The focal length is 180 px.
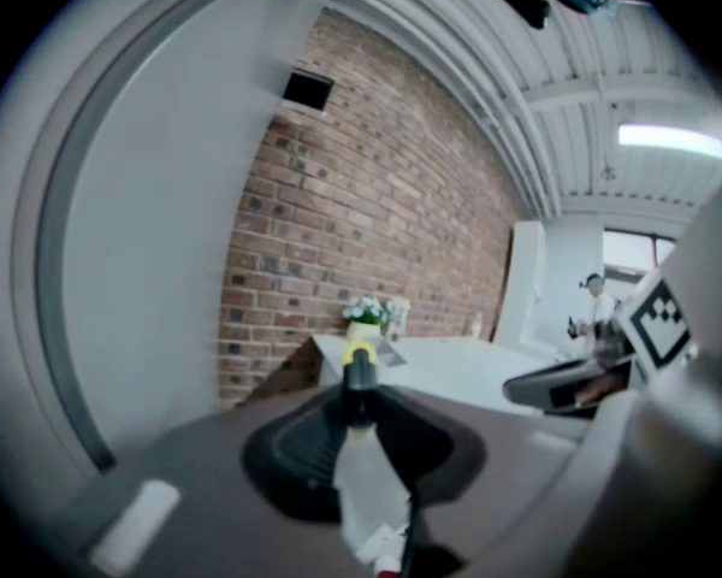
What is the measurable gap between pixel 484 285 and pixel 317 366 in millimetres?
1373

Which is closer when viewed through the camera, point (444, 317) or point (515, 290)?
point (444, 317)

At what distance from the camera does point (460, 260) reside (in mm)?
1060

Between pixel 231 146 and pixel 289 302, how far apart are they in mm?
471

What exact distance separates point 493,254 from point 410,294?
3.476 feet

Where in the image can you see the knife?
(357, 373)

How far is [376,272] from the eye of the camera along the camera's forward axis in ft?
2.443

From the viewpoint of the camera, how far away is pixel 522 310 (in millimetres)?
1323

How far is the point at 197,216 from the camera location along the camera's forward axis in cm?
17.0

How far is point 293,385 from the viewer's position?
2.054ft

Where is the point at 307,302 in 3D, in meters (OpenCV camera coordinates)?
(-0.187, 0.048, 0.614)

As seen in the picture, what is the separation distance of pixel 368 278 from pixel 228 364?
60.5 cm

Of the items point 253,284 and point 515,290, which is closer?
point 253,284

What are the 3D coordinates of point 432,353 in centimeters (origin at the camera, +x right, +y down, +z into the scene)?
(30.1, 26.8, 70.6)

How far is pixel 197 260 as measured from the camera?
204mm

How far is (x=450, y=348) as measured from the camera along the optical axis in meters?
0.818

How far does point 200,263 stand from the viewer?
21.7 centimetres

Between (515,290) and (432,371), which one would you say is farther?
(515,290)
